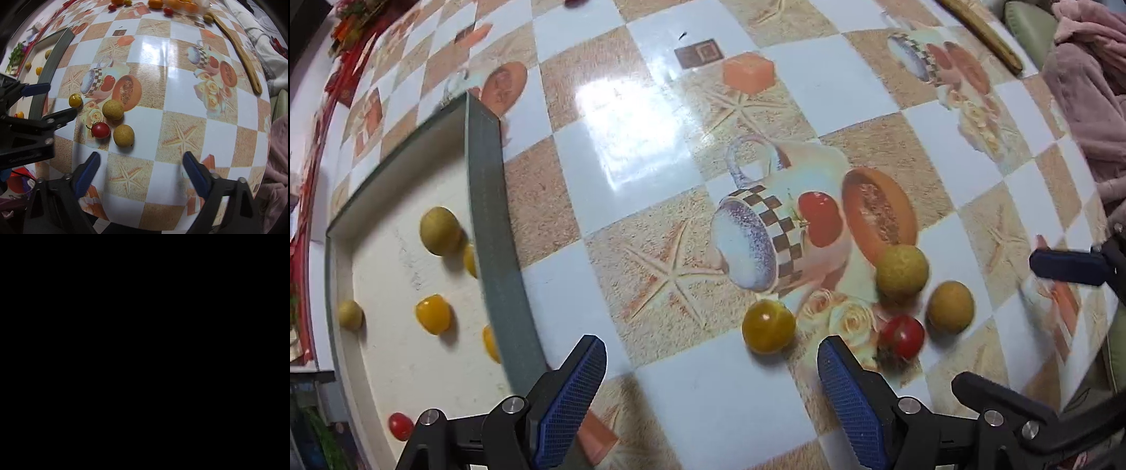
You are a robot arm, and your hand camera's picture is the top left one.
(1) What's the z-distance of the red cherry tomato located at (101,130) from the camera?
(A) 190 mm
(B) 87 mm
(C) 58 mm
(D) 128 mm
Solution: D
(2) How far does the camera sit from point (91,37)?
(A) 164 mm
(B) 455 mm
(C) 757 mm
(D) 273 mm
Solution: A
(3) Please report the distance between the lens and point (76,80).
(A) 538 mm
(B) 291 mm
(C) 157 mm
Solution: C
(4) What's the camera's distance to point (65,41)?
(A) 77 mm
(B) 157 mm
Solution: B
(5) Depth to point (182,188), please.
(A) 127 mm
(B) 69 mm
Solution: A
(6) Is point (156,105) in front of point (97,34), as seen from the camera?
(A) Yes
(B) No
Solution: A
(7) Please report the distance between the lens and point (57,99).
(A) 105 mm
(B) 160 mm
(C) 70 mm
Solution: B
